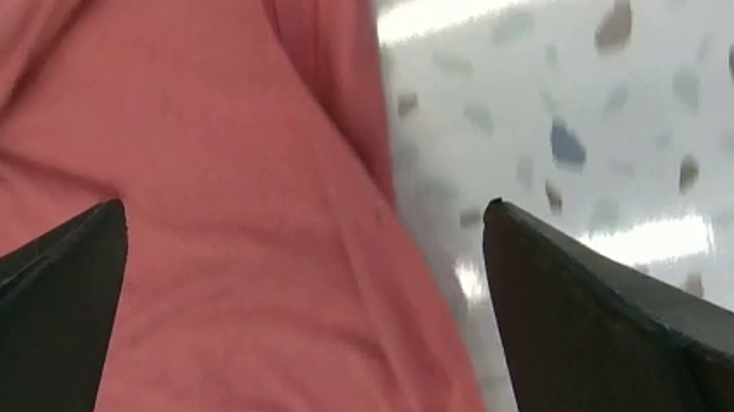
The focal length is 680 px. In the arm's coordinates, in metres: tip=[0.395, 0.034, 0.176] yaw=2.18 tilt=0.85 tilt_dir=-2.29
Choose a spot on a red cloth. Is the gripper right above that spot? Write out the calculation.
Red cloth: at (160, 44)
Where the gripper would land: (404, 155)
Offset right in the image ≈ -0.118 m
Offset up in the image ≈ 0.052 m
Image right, in the arm's axes = (cos(yaw), sin(yaw)) = (cos(2.18), sin(2.18)) = (-0.572, 0.820)
Image up, in the arm's axes = (-sin(yaw), cos(yaw)) = (-0.820, -0.572)
Move = offset right × image right + offset up × image up = -0.118 × (-0.572, 0.820) + 0.052 × (-0.820, -0.572) = (0.025, -0.127) m
Goal = tip + move = (0.395, 0.034) + (0.025, -0.127) = (0.420, -0.093) m
Distance to move = √(0.025² + (-0.127)²) = 0.129 m
Lined up (within 0.02 m)? 0.129 ≥ 0.02, so no
